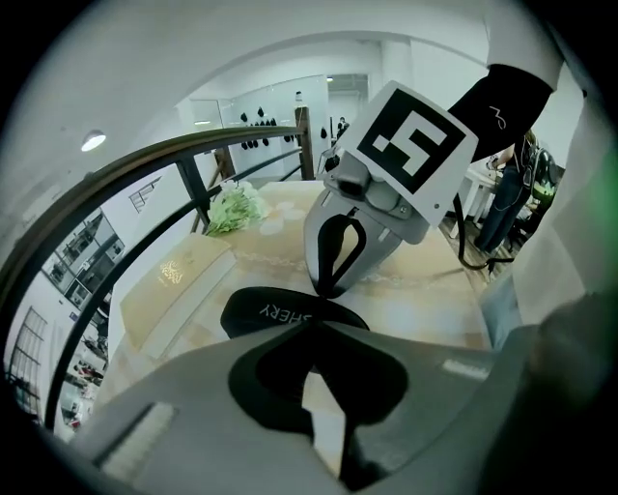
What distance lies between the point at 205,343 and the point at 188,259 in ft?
0.46

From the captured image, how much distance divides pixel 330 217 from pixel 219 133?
0.66 metres

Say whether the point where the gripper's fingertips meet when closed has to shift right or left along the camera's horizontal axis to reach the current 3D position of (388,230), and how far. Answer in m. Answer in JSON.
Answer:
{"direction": "right", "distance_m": 0.060}

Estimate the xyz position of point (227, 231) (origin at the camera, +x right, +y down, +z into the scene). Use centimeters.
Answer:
(-21.2, -4.6, 34.0)

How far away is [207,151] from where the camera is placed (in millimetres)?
431

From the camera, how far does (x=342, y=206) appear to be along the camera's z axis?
0.431 ft

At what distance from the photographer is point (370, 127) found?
0.07m

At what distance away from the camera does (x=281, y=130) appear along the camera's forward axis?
89.7 cm

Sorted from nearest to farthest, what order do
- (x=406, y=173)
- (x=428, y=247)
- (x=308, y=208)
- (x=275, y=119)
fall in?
(x=406, y=173)
(x=428, y=247)
(x=308, y=208)
(x=275, y=119)

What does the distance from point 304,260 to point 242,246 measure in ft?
0.47

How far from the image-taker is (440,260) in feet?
0.69

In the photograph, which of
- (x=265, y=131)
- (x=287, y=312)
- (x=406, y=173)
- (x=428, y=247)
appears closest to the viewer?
(x=406, y=173)

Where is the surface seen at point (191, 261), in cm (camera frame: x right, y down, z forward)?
(-19.8, 2.0, 20.3)

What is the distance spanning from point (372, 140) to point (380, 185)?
34mm

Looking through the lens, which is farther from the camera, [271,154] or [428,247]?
[271,154]

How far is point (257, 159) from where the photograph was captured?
3.25 metres

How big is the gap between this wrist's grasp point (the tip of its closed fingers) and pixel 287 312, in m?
0.03

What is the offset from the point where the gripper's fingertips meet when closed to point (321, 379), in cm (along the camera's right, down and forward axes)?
(0.3, 7.9, 1.0)

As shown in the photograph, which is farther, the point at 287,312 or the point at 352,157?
the point at 287,312

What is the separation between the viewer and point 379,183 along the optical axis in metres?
0.10

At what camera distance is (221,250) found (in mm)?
217

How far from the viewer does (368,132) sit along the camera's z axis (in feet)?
0.26

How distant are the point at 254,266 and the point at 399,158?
0.812 feet

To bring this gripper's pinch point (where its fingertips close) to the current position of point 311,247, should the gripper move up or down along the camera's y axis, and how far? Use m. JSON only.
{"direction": "up", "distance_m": 0.055}

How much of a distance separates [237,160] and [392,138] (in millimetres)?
4476

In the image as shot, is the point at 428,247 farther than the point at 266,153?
No

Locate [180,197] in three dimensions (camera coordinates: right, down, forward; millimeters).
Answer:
(-1648, -657, 1418)
